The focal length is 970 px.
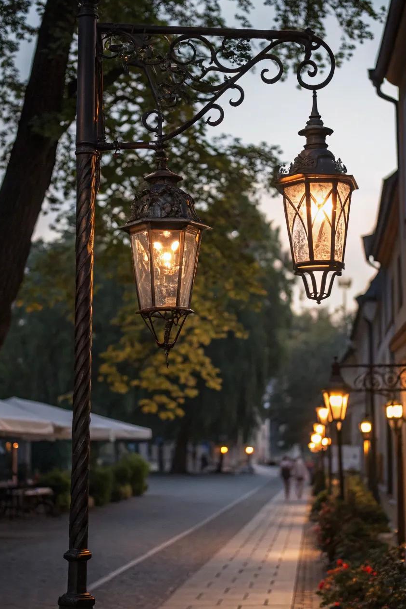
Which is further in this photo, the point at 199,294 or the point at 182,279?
the point at 199,294

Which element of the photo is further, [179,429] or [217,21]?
[179,429]

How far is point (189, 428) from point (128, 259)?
39949 millimetres

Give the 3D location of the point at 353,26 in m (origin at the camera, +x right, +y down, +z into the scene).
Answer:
(2.25, -4.14, 14.50)

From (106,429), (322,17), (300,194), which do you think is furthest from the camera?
(106,429)

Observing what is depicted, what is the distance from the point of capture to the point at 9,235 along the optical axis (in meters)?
12.3

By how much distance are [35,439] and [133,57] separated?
79.6ft

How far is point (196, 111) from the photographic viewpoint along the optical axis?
19.0 m

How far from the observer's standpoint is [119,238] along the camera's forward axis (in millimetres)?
17333

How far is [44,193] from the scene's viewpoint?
12973 mm

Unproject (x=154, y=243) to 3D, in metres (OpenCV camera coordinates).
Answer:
(-0.24, -0.30, 4.78)

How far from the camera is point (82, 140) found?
16.3 feet

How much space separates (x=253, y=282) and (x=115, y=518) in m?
11.5

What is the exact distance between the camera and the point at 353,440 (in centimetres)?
3920

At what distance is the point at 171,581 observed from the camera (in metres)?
14.5

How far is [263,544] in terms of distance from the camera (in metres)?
21.0

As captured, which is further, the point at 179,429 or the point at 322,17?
the point at 179,429

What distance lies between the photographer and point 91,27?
16.6 feet

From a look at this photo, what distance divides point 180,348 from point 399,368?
5.51m

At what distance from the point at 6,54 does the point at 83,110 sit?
11.5 metres

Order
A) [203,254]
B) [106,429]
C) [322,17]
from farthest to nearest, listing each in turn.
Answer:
[106,429], [203,254], [322,17]

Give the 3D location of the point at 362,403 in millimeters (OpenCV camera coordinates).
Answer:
(5384, 3344, 32685)

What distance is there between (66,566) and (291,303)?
3653 cm
